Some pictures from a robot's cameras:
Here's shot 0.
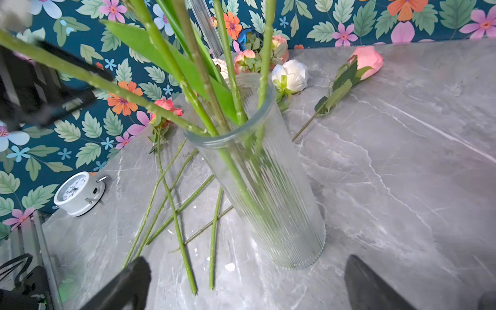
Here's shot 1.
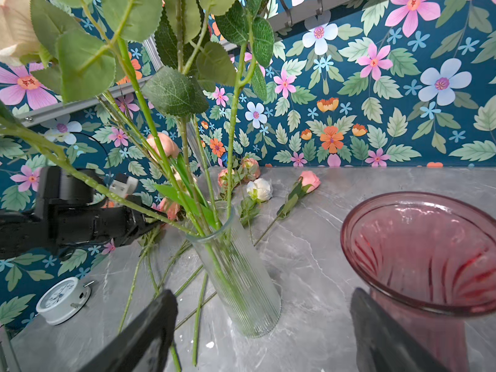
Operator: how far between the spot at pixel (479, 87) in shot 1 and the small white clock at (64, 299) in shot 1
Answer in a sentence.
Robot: The distance of the spot at pixel (479, 87) in shot 1 from the small white clock at (64, 299) in shot 1 is about 991mm.
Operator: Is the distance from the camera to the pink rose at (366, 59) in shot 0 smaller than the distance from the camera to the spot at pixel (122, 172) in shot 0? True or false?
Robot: true
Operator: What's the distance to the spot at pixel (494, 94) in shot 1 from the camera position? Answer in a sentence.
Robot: The spot at pixel (494, 94) in shot 1 appears at a camera distance of 395mm.
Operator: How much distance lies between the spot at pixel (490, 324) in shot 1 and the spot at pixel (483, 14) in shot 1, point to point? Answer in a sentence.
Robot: The estimated distance from the spot at pixel (483, 14) in shot 1 to the spot at pixel (490, 324) in shot 1 is 481mm.
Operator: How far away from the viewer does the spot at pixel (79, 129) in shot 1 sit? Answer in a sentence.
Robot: Seen from the camera, the spot at pixel (79, 129) in shot 1 lies at a depth of 651mm.
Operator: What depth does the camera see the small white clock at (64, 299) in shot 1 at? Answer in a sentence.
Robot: The camera depth at the small white clock at (64, 299) in shot 1 is 494mm.
